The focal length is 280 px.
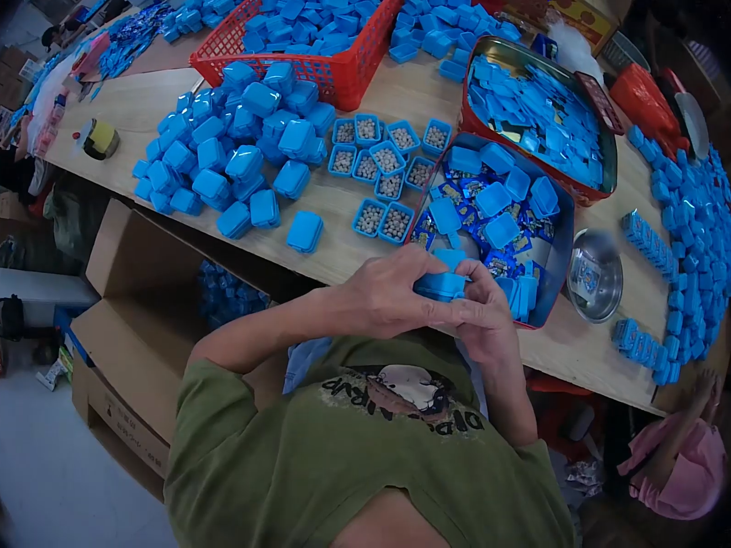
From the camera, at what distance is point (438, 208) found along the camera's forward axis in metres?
0.431

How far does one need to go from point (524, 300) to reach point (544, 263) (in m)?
0.105

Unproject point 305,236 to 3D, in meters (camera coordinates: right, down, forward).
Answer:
(-0.087, -0.056, 0.403)

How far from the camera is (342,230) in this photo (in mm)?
445

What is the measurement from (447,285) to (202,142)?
44.5 cm

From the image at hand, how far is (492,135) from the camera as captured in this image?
38.2cm

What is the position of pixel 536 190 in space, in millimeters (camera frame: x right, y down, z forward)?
(286, -139, 388)

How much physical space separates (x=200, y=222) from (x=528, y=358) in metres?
0.630

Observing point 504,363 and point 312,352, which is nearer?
point 504,363

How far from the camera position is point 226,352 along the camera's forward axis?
290 millimetres

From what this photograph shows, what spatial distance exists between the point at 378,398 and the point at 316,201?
12.53 inches

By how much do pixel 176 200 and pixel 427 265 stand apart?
461 mm

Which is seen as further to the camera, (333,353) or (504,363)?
(333,353)

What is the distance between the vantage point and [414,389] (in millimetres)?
321

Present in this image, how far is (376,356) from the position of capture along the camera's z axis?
15.71 inches

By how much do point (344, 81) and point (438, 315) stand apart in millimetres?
390

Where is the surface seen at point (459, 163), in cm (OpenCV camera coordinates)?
(15.9, -18.5, 42.8)

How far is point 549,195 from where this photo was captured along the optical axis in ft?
1.294

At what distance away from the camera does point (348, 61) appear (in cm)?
34.1

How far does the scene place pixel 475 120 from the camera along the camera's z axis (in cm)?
38.4

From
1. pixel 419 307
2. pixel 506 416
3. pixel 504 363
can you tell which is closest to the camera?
pixel 419 307

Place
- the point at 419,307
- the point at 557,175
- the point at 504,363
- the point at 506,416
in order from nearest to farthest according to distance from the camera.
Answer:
the point at 419,307
the point at 504,363
the point at 506,416
the point at 557,175
